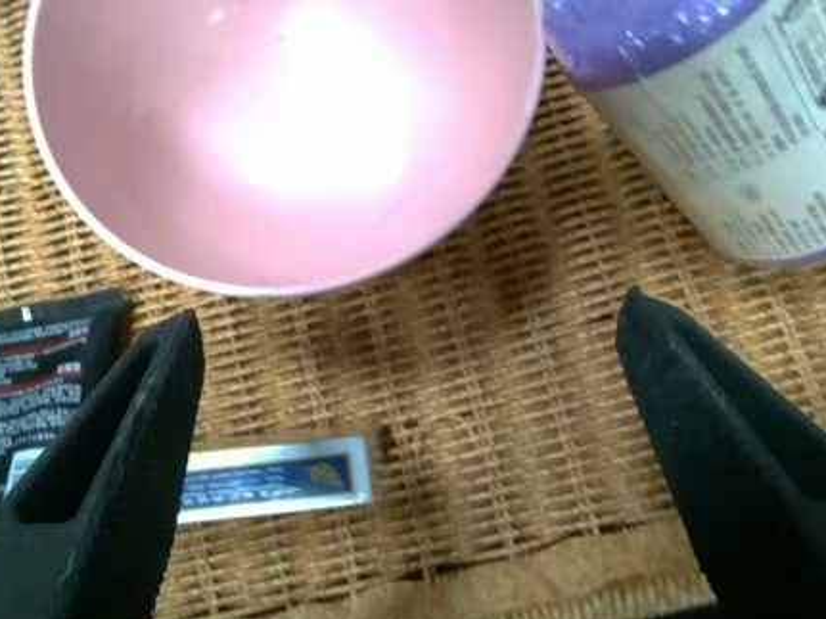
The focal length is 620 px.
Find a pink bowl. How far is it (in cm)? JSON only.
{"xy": [280, 135], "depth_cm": 24.1}
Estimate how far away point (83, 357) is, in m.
0.23
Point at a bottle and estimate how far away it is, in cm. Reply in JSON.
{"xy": [744, 87], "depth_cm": 14.4}
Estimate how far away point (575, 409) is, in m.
0.22
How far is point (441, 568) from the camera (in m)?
0.22
